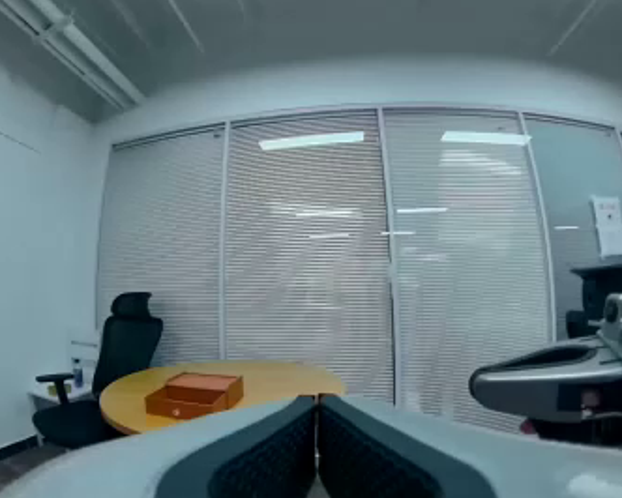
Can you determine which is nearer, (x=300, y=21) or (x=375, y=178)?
(x=375, y=178)

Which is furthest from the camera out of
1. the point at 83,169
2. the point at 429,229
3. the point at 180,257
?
the point at 83,169

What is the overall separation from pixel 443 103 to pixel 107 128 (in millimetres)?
2801

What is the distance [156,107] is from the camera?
2.110m

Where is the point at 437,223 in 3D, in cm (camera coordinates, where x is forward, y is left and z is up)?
(170.6, -80.8, 16.6)

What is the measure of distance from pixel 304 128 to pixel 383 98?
616 mm

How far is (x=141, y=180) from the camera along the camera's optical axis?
203.1 centimetres

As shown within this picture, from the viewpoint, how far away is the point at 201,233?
74.70 inches

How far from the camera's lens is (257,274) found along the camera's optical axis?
1.802m

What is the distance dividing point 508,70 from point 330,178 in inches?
70.44

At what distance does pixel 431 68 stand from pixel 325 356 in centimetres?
224.8

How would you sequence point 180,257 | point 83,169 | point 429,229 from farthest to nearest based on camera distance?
point 83,169 > point 180,257 > point 429,229

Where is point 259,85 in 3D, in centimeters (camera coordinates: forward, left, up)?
(201.3, 40.5, 127.1)

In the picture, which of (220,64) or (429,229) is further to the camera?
(220,64)

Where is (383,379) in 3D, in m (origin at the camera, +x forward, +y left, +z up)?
(1.609, -0.441, -0.805)

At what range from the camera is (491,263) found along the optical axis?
162.4 cm

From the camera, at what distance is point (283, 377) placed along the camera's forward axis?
125.2cm

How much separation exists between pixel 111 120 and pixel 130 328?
6.137 ft

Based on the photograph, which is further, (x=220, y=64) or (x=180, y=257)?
(x=220, y=64)

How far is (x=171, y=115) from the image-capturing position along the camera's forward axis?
2.076m

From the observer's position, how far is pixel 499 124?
69.03 inches

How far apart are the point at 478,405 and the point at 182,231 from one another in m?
2.320

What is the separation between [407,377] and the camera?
62.42 inches
